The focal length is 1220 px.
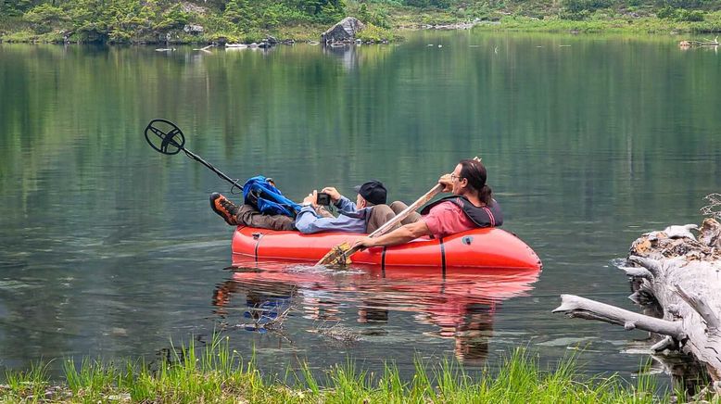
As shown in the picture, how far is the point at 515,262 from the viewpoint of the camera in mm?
12977

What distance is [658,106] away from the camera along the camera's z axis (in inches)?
1339

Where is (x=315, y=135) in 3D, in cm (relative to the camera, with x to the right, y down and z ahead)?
(-105, -154, 2842)

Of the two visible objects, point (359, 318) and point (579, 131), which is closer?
point (359, 318)

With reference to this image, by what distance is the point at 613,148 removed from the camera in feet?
81.9

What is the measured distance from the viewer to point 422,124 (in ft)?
99.1

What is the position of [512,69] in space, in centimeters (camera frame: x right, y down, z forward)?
(645, -562, 5197)

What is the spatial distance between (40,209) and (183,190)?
270cm

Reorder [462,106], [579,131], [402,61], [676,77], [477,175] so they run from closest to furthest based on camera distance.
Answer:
[477,175], [579,131], [462,106], [676,77], [402,61]

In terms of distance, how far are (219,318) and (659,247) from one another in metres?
4.37

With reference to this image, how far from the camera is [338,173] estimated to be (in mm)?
21781

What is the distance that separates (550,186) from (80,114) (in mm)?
17367

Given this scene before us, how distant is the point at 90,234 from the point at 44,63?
44.2 metres

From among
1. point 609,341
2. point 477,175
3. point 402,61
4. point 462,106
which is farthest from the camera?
point 402,61

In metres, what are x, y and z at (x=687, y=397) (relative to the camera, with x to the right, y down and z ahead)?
(2.20, 1.32, 8.20)

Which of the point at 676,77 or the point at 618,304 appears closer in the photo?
the point at 618,304

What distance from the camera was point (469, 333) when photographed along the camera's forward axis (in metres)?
10.4

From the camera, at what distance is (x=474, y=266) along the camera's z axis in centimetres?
1305

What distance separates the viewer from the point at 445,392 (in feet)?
24.2

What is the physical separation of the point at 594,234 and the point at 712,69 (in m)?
35.3

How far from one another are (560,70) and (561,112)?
17727mm

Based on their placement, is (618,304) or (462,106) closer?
(618,304)

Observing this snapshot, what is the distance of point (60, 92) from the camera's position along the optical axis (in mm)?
40594
